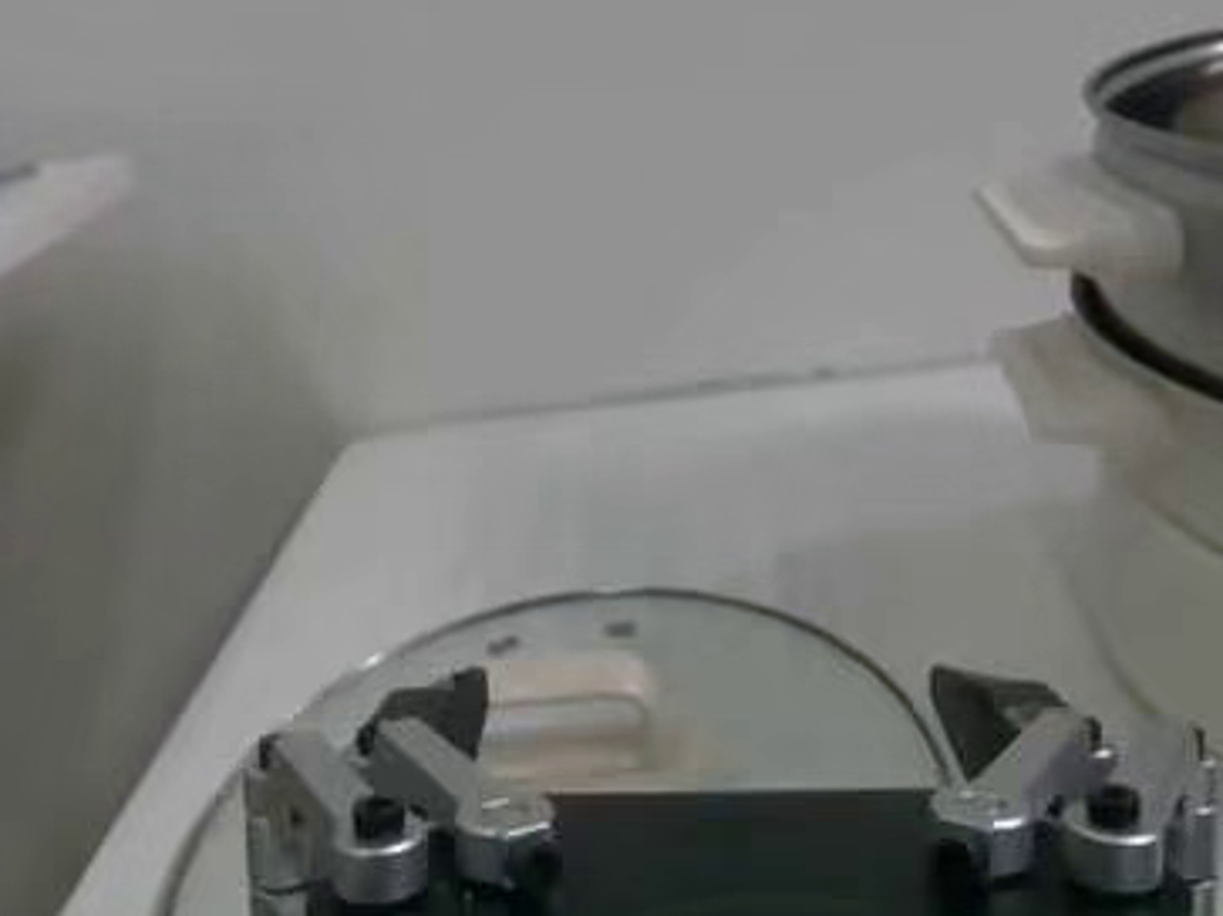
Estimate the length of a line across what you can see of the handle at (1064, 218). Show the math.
True span: about 5.8 cm
Endpoints: (988, 218), (1174, 218)
Span in pixels = 1174 - 988 = 186 px
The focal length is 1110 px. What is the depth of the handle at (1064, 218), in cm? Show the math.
Depth = focal length * true span / span in pixels = 1110 * 5.8 / 186 = 34.6 cm
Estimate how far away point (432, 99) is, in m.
0.65
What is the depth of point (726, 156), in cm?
65.9
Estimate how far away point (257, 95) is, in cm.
64.6
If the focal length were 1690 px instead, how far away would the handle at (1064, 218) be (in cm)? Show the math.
Depth = focal length * true span / span in pixels = 1690 * 5.8 / 186 = 52.7 cm
